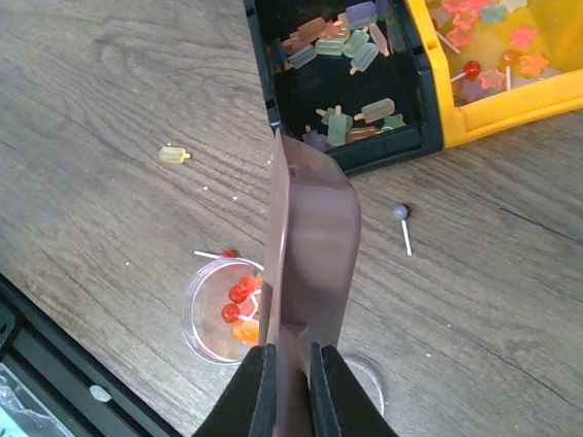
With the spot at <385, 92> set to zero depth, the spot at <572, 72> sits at -8 cm.
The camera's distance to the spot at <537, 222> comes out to 31 cm.
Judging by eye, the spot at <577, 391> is 28 cm from the camera.
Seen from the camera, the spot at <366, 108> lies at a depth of 36 cm.
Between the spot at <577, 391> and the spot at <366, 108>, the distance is 27 cm.
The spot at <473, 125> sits 30 cm from the camera.
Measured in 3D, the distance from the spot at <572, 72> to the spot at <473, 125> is 7 cm.
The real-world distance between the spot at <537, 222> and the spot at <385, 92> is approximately 17 cm.
